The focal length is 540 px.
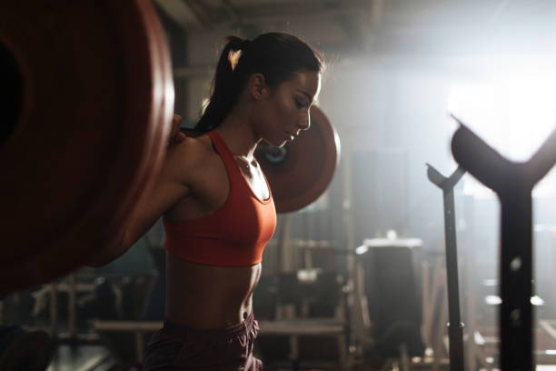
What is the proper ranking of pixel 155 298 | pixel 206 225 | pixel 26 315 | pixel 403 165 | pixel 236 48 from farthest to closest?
pixel 403 165, pixel 26 315, pixel 155 298, pixel 236 48, pixel 206 225

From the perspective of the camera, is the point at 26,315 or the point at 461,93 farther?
the point at 26,315

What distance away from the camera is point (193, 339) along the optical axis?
3.27 ft

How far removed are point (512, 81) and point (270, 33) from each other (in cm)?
560

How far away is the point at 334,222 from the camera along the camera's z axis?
6160mm

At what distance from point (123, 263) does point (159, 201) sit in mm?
4813

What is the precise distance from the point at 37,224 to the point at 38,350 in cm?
222

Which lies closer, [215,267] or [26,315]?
[215,267]

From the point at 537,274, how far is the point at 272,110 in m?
5.89

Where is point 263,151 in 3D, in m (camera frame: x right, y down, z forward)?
(-0.04, -0.10, 1.59)

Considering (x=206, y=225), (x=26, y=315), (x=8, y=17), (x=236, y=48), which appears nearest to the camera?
(x=8, y=17)

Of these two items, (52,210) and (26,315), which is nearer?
(52,210)

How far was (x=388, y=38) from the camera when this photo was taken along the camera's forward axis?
625 centimetres

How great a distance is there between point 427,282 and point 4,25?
3791mm

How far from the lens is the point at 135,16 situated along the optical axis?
53cm

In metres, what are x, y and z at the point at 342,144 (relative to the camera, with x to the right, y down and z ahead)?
(0.76, -0.49, 6.30)

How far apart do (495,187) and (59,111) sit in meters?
0.46

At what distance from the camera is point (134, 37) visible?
1.72ft

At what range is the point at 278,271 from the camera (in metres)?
4.24

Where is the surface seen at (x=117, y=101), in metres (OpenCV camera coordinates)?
(-0.15, -0.08, 0.52)

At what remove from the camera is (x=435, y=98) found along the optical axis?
6320 mm

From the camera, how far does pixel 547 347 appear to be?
465 cm

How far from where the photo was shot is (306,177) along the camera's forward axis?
153 cm
